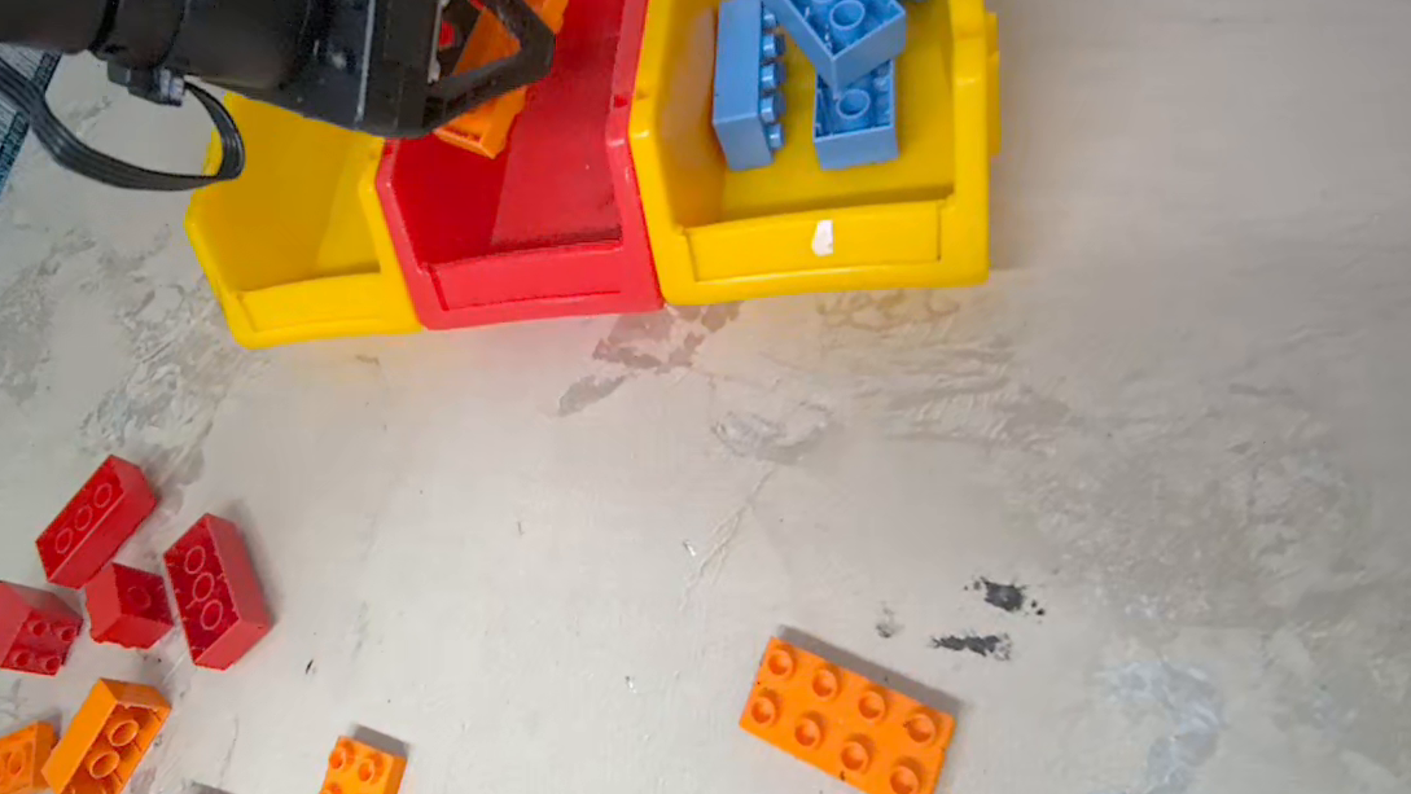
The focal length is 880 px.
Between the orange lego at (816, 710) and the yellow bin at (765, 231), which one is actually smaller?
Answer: orange lego
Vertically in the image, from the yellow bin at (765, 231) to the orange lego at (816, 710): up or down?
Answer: down
